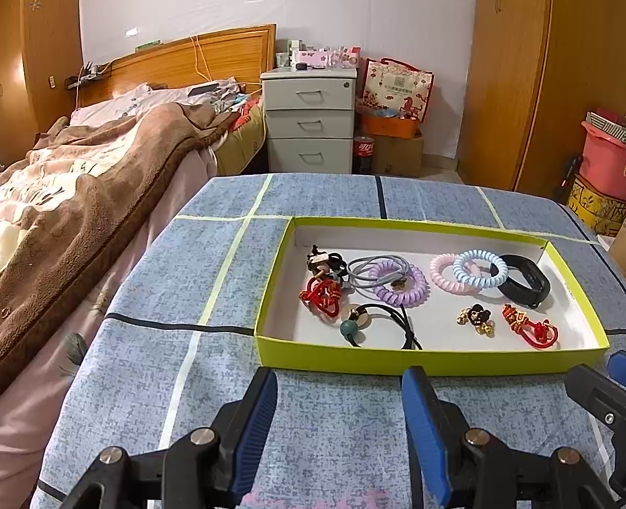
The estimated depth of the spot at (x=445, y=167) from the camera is 178.8 centimetres.
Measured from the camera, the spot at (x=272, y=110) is 130.1 centimetres away.
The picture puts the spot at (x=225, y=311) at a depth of 25.7 centimetres.
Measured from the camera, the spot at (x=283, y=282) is 27.6 centimetres away.
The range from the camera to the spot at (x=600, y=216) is 77.5 centimetres.
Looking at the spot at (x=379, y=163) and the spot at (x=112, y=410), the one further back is the spot at (x=379, y=163).
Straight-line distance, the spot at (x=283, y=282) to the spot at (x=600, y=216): 113.4 centimetres.
